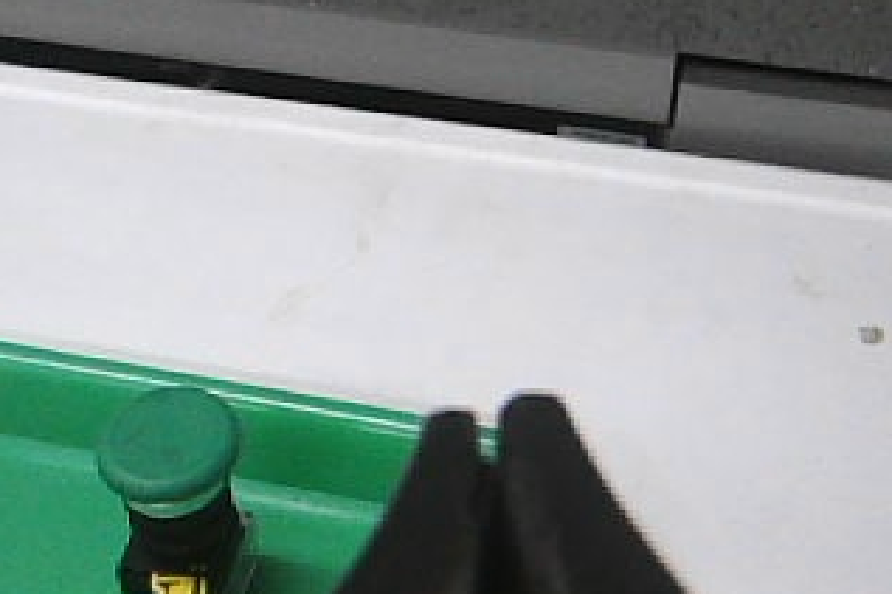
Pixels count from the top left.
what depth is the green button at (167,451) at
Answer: approx. 14.8 inches
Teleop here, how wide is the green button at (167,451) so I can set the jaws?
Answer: approx. 1.4 inches
